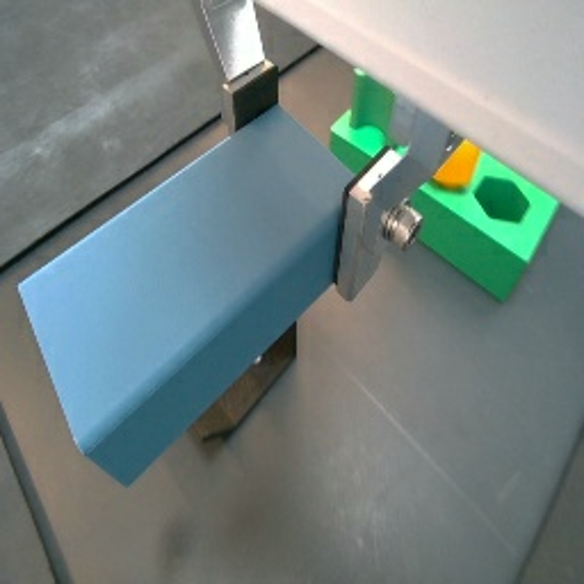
**Question:** Does the block at pixel (x=197, y=320) or the green board at pixel (x=491, y=224) sit farther from the camera?
**Answer:** The green board

**Question:** Say how far the block at pixel (x=197, y=320) is from the green board at pixel (x=491, y=224). I need it in millimeters.
**Answer:** 328 mm

**Question:** Ranking the surface at (x=35, y=76) and the surface at (x=318, y=420) by distance from the camera, which comes out farther?
**Answer:** The surface at (x=35, y=76)

**Question:** Say which is more distant from the camera: the surface at (x=28, y=174) or the surface at (x=377, y=382).
**Answer:** The surface at (x=28, y=174)

